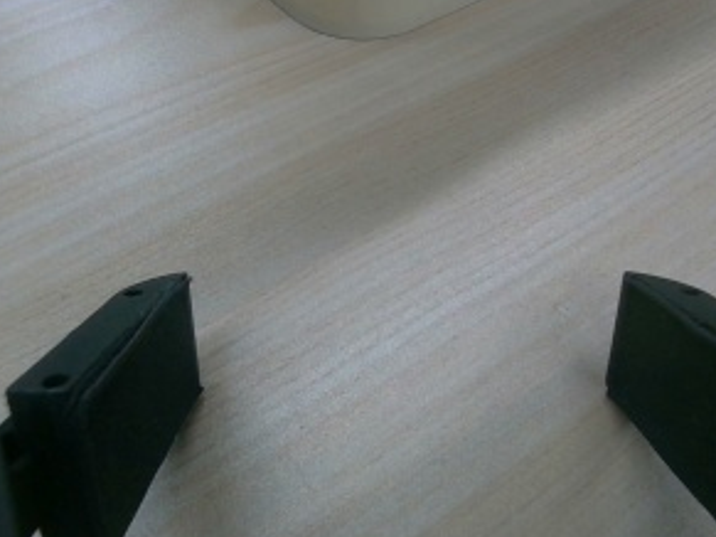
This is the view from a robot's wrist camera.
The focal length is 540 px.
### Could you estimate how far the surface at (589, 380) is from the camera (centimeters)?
11.9 cm.

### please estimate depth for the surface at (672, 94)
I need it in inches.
The depth is 6.4 in.

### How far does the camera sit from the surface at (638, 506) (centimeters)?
Estimated at 10.6 cm.

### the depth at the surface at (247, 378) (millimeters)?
Looks like 117 mm.

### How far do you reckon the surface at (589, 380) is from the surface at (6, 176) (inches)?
About 6.1 in.

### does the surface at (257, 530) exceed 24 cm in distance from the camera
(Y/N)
N

